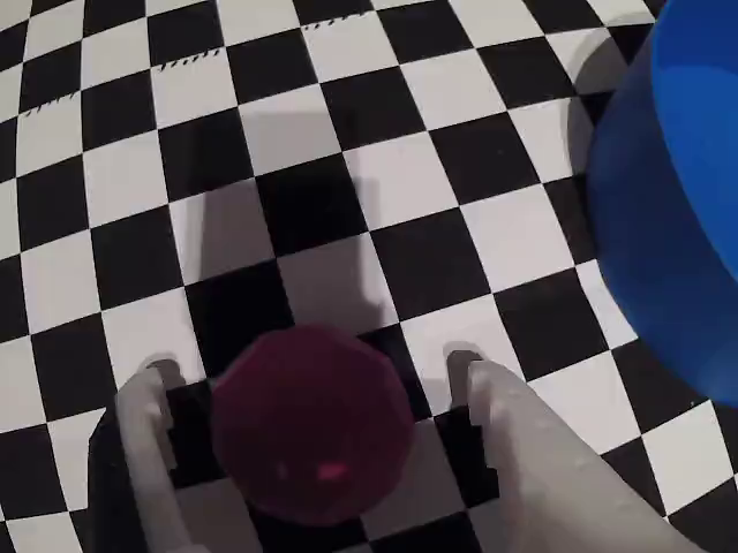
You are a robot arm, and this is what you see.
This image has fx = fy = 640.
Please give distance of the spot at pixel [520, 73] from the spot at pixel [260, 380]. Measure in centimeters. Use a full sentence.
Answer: The real-world distance between the spot at pixel [520, 73] and the spot at pixel [260, 380] is approximately 10.0cm.
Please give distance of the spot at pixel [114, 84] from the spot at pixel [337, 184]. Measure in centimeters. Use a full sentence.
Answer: The real-world distance between the spot at pixel [114, 84] and the spot at pixel [337, 184] is approximately 6.7cm.
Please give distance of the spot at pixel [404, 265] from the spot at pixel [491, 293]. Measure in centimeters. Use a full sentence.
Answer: The real-world distance between the spot at pixel [404, 265] and the spot at pixel [491, 293] is approximately 1.9cm.
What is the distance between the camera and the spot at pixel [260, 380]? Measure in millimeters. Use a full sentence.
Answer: Looking through the camera, the spot at pixel [260, 380] is about 93mm away.
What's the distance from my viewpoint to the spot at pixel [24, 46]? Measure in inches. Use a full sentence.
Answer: Looking through the camera, the spot at pixel [24, 46] is about 5.5in away.
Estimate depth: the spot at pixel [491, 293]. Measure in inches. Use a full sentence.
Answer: The camera sees the spot at pixel [491, 293] at a depth of 5.1in.
